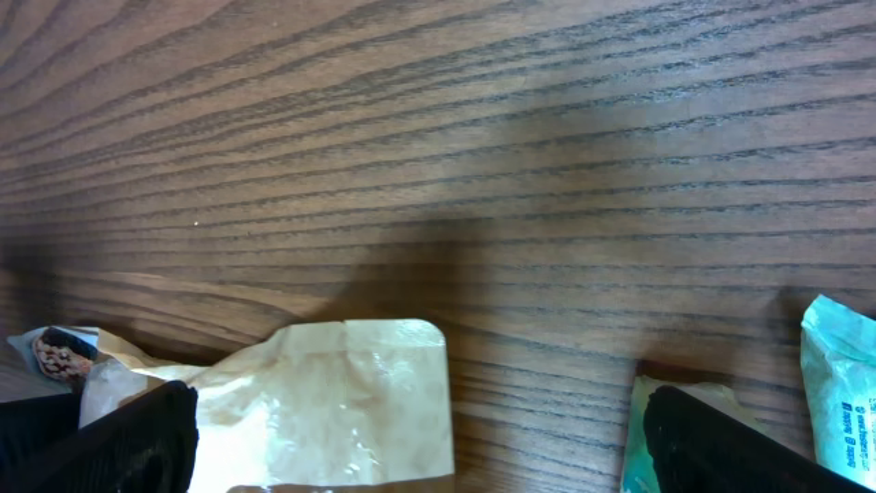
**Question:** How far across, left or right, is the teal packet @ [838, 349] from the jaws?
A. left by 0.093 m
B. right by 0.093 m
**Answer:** B.

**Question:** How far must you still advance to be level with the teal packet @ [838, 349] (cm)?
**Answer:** 1.1 cm.

